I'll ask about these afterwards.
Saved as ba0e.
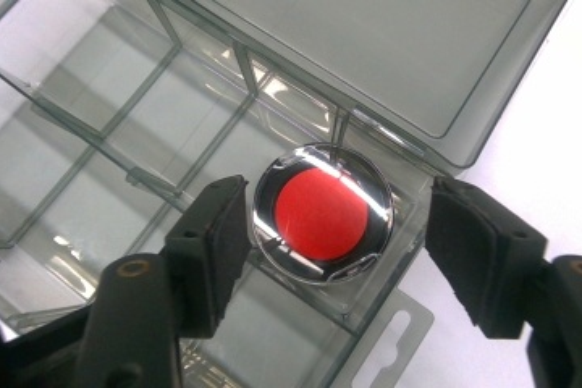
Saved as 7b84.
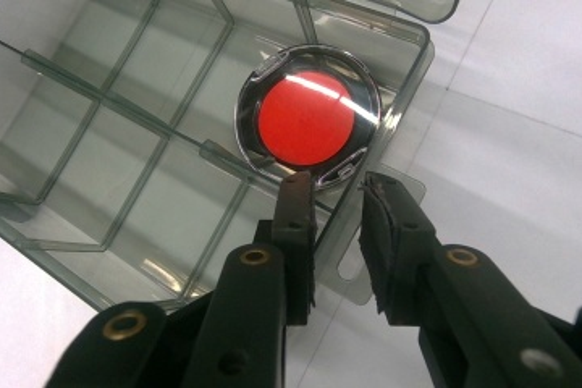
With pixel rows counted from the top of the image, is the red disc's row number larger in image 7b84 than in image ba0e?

no

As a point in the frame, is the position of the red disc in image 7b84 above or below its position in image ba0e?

above

